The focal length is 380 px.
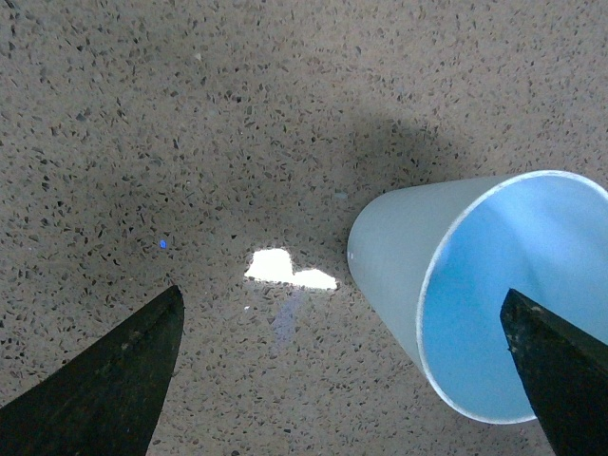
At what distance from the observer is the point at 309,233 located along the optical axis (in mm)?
173

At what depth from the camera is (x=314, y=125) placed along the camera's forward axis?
0.546 ft

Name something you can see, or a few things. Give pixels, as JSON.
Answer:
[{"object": "blue cup", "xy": [399, 257]}]

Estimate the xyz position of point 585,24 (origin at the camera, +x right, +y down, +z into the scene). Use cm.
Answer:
(14.7, -10.9, 19.6)

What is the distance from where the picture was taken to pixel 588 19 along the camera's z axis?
0.643 ft

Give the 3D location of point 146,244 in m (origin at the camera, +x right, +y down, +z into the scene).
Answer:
(-0.064, 0.005, 0.156)

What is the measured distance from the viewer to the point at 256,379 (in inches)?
6.96

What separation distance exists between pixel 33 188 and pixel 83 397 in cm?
11.2

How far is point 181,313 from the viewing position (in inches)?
3.98

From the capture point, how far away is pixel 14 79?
136 mm

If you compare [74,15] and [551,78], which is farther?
[551,78]

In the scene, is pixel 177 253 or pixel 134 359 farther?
pixel 177 253

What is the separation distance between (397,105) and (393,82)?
0.035ft

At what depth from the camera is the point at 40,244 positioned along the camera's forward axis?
145mm

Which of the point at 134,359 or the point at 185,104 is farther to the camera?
the point at 185,104

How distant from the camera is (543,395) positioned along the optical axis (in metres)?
0.085

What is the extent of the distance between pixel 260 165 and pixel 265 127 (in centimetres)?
1.6

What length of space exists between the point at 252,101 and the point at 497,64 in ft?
0.406
